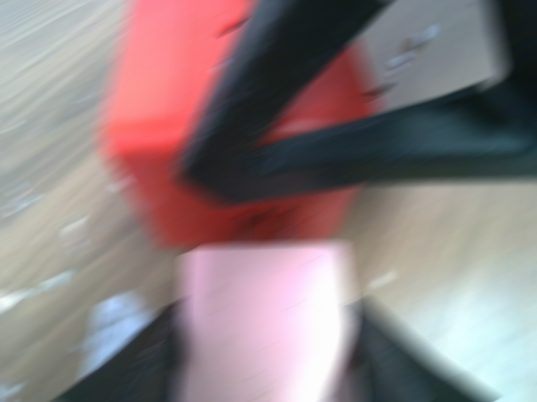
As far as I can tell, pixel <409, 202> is 127 mm from the camera.
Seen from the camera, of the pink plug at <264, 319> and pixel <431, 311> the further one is pixel <431, 311>.
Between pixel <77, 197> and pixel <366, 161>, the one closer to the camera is pixel <366, 161>.
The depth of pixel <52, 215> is 129 mm.
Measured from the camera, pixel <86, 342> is 104 mm away.
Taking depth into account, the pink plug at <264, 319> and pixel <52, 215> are 103 mm apart.
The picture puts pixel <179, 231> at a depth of 101 mm.
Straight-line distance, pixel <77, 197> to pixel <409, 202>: 132 mm.
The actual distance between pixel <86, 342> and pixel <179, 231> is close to 47 mm.
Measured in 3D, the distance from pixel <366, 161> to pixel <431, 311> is 72 mm.
